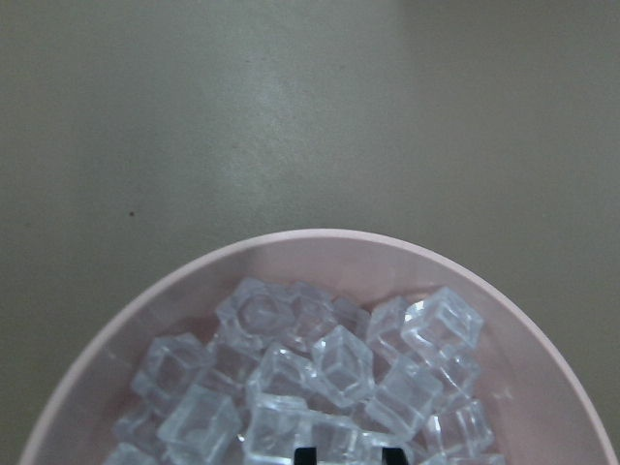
Q: Would you say the ice at [343, 358] is wider than 1.2 cm? Write 1 for yes and 0 for no.
A: 1
